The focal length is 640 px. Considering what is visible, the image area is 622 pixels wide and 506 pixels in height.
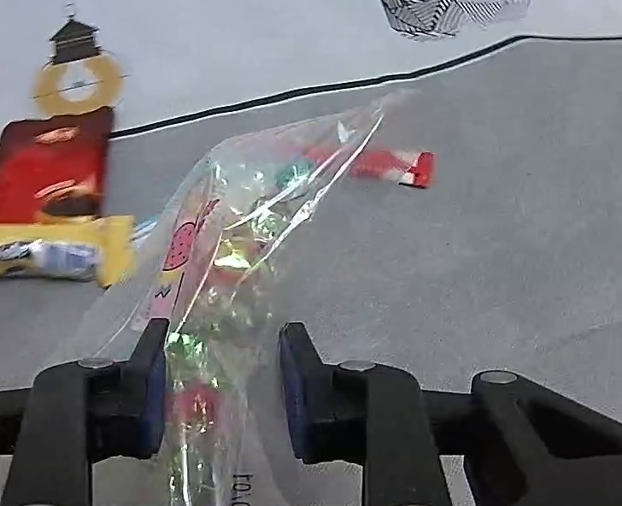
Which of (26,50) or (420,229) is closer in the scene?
(420,229)

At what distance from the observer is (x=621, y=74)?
1.250ft

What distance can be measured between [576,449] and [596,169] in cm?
28.1

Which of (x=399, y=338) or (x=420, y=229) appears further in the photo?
(x=420, y=229)

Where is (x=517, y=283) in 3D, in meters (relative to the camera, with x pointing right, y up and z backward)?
(0.093, -0.015, -0.278)

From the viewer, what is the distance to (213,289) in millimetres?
156

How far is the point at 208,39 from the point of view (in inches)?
15.52

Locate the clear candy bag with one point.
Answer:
(234,246)

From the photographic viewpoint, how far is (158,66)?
38.8 centimetres

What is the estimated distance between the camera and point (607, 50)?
1.309 feet

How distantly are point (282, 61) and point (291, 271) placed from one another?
16.5 centimetres

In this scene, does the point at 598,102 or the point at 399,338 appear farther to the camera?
the point at 598,102

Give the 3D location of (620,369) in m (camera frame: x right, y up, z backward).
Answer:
(0.130, -0.051, -0.242)

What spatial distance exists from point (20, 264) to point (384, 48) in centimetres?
26.1

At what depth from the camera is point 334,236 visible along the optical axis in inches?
12.10

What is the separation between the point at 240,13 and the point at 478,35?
0.161 metres

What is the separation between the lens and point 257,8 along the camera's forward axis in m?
0.401

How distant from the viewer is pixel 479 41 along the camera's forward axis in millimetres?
403
